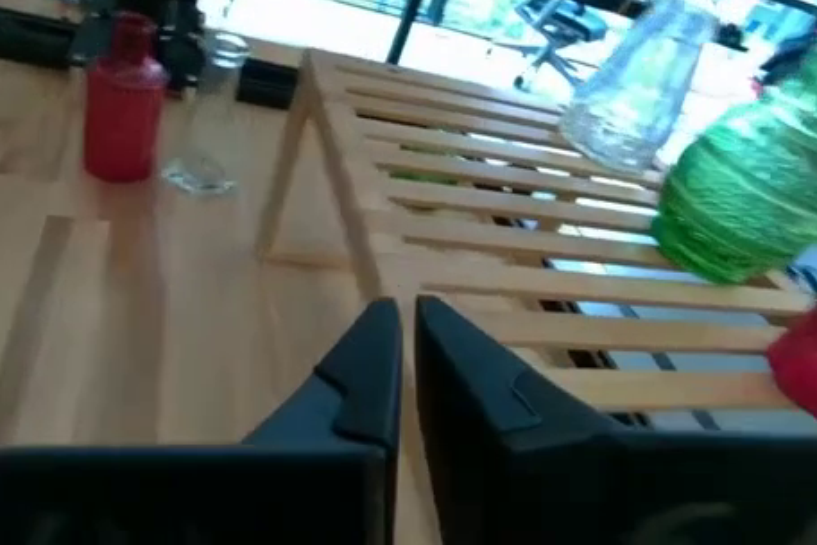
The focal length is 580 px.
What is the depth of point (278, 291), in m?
0.433
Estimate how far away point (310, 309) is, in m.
0.428
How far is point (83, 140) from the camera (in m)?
0.497
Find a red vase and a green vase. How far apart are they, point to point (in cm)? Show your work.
Red vase: pixel (128, 79), depth: about 43.0 cm
Green vase: pixel (764, 178), depth: about 25.3 cm
Gap across the image: about 35.8 cm
Depth gap = 43.0 - 25.3 = 17.7 cm
Distance = sqrt(gap across the image^2 + depth gap^2) = sqrt(35.8^2 + 17.7^2) = 39.9 cm
